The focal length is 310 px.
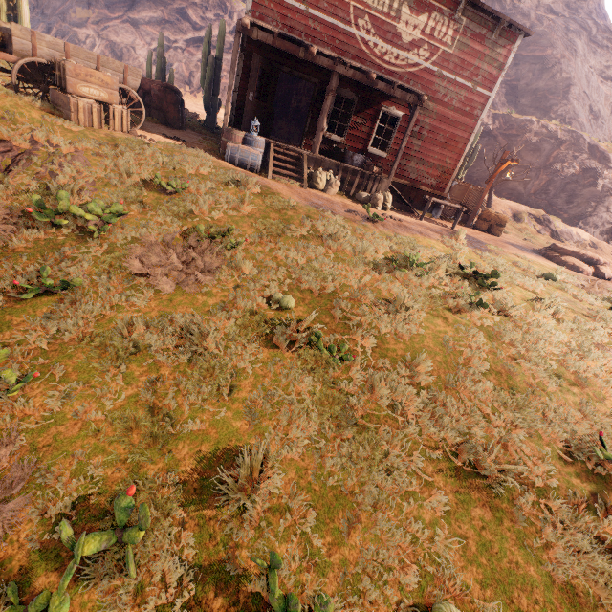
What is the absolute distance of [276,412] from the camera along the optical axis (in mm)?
3486

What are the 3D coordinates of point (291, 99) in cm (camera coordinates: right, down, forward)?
(-88, -1217, 1808)

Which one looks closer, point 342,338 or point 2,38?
point 342,338

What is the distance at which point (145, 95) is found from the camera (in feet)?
41.3

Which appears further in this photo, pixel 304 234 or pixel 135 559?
pixel 304 234

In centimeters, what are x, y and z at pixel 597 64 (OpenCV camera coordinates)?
(3414, -2831, 3588)

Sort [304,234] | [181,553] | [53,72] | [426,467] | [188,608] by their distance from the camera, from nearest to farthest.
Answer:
[188,608] < [181,553] < [426,467] < [304,234] < [53,72]

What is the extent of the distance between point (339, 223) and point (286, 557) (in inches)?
255

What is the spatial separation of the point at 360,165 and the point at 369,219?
4576 millimetres

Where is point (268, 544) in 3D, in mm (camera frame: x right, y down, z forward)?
(-312, 1969, 2525)

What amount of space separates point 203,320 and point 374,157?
38.5 ft

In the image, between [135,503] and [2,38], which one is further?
[2,38]

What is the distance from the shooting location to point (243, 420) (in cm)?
332

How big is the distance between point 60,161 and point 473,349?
8209 mm

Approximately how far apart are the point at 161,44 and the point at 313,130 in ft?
38.5

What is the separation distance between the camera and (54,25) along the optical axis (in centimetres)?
3275

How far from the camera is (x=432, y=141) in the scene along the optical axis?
13.1 metres

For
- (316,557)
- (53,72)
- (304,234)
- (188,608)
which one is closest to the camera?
(188,608)

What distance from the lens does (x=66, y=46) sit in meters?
7.22

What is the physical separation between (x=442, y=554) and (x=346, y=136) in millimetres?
13270

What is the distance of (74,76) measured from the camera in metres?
6.83

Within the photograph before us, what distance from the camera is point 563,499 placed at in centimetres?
353

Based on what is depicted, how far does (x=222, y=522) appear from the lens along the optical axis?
257cm
